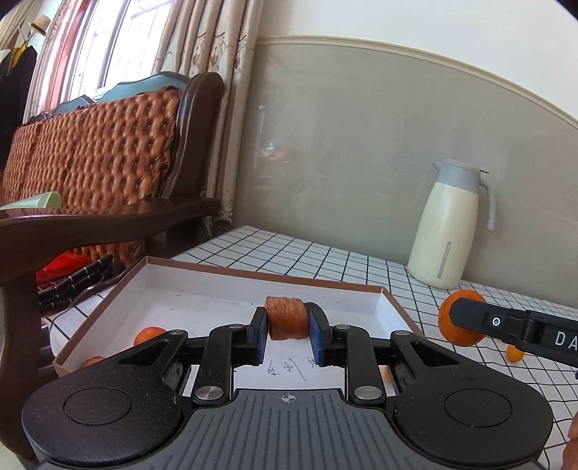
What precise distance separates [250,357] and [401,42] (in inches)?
30.59

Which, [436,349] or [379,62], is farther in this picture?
[379,62]

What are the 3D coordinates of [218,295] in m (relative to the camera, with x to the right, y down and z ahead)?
(-0.092, 0.059, 0.339)

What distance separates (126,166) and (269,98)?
0.413 metres

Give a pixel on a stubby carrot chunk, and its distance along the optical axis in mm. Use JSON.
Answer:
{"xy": [287, 317], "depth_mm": 134}

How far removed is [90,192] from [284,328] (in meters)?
0.752

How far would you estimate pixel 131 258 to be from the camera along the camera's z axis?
549mm

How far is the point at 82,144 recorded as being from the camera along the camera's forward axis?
639mm

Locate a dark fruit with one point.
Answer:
(312, 305)

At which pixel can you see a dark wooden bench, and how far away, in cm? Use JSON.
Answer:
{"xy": [108, 217], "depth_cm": 34.4}

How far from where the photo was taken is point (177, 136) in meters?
0.552

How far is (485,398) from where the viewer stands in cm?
4.9

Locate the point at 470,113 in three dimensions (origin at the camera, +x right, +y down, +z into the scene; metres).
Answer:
(0.455, -0.343, 0.500)

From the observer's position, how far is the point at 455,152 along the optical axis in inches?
21.30

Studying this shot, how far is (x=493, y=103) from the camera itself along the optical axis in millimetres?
467

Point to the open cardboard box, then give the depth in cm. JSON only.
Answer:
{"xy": [397, 311], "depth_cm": 31.1}

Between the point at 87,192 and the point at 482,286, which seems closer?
the point at 482,286

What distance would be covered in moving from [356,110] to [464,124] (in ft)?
0.924

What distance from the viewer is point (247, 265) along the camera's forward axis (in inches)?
18.48

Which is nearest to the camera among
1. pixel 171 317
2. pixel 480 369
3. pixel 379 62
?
pixel 480 369

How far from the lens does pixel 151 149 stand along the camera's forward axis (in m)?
0.550
